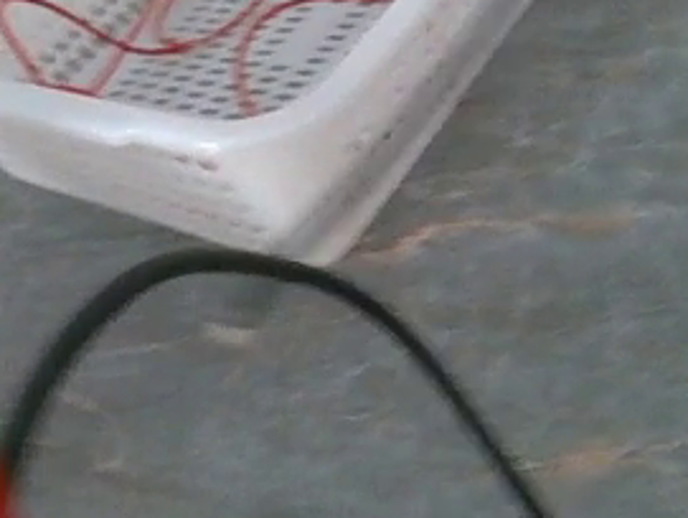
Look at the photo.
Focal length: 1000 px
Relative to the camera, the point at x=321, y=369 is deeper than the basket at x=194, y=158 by 0.061 m.
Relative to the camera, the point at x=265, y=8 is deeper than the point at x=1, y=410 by 0.141 m.
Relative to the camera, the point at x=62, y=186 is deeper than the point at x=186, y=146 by 0.147 m.
